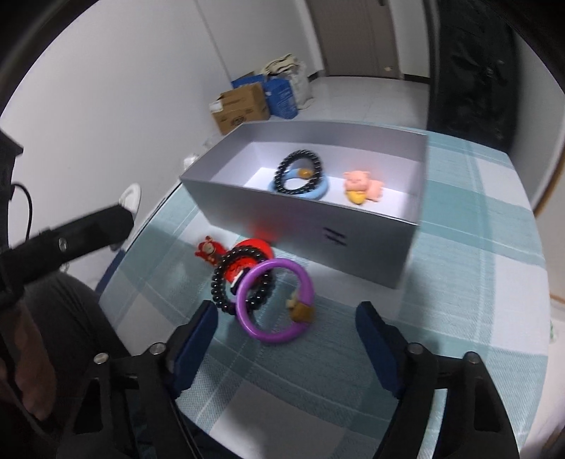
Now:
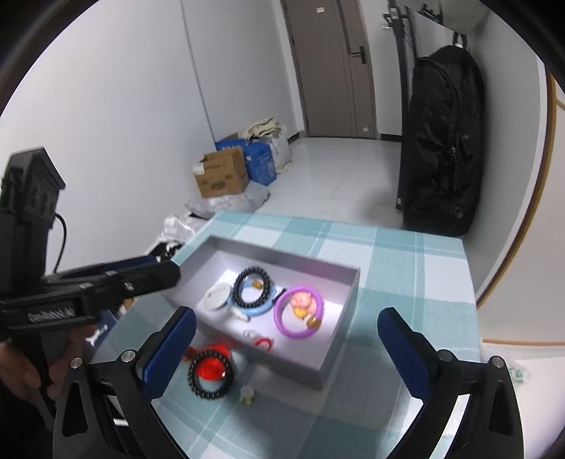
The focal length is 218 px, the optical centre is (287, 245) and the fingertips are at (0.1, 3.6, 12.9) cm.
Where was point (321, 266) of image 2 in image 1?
[383, 134]
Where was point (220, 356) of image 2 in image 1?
[258, 254]
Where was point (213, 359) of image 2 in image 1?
[249, 259]
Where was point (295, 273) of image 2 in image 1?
[350, 152]
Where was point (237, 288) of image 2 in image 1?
[280, 177]
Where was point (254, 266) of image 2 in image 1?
[301, 149]
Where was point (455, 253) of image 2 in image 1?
[503, 163]
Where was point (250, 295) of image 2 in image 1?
[295, 185]
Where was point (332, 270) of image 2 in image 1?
[396, 138]
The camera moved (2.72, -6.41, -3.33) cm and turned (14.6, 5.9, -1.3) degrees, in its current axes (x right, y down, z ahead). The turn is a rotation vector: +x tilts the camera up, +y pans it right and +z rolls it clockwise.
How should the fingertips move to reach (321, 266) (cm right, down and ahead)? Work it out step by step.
In image 1: (383, 134)
Lens distortion: too large to triangulate
Estimated depth ≈ 19.9 cm
Right of the camera = (x − centre x) × depth / focal length = (321 − 287) × 19.9 / 218 = 3.1 cm
Down from the camera = (y − centre y) × depth / focal length = (266 − 245) × 19.9 / 218 = 1.9 cm
From the fingertips = (right, down, depth) − fingertips = (3.1, 1.9, 19.9) − (0.1, 3.6, 12.9) = (3.0, -1.7, 7.0) cm
Would the fingertips close on that exact spot? no
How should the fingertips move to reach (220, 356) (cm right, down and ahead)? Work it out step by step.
In image 1: (258, 254)
Lens distortion: too large to triangulate
Estimated depth ≈ 18.4 cm
Right of the camera ≈ -6.4 cm
Down from the camera ≈ 10.8 cm
From the fingertips = (right, down, depth) − fingertips = (-6.4, 10.8, 18.4) − (0.1, 3.6, 12.9) = (-6.5, 7.2, 5.5) cm
Would the fingertips close on that exact spot? no
